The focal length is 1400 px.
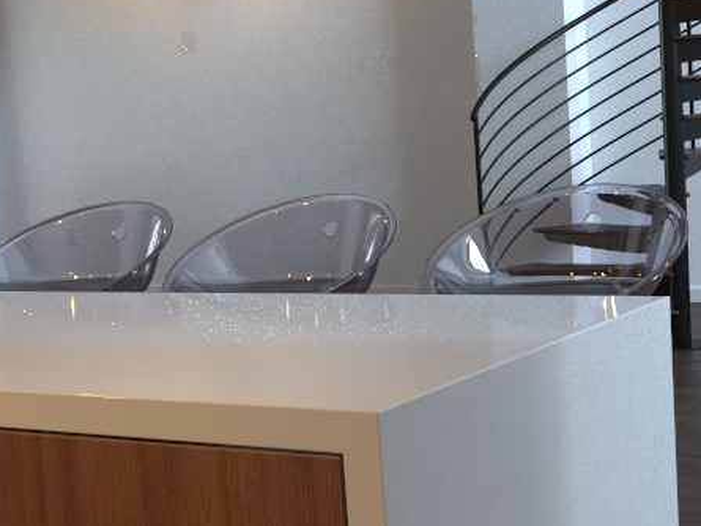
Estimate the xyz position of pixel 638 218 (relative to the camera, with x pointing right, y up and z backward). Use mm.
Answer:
(577, 90, -2779)

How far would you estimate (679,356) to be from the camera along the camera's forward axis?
255 inches

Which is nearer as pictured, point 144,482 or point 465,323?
point 144,482

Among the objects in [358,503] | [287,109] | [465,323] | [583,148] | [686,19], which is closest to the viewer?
[358,503]

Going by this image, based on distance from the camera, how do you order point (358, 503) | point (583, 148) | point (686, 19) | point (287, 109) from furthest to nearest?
point (287, 109) → point (583, 148) → point (686, 19) → point (358, 503)

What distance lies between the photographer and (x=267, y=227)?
3.23 meters

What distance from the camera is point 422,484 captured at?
1586 millimetres

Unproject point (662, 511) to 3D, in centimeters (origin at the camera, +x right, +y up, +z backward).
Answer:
(51, -40, -223)

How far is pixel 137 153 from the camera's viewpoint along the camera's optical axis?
10455 mm

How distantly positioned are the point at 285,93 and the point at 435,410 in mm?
8178

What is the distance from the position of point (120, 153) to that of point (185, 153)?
0.62m

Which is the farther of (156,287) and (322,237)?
(156,287)

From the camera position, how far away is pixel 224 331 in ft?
7.27

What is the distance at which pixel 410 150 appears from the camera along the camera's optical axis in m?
9.18

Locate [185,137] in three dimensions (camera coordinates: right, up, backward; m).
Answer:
(-1.19, 0.90, -10.20)

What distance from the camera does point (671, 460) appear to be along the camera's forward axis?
7.42 ft

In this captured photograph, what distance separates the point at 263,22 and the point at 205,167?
1.14 metres

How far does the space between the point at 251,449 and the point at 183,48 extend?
8.73 meters

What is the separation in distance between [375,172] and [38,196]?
10.2 feet

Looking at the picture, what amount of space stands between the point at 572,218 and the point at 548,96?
5513 millimetres

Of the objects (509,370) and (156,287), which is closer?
(509,370)

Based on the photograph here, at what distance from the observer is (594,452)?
2.00 m

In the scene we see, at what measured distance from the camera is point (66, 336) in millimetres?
2291
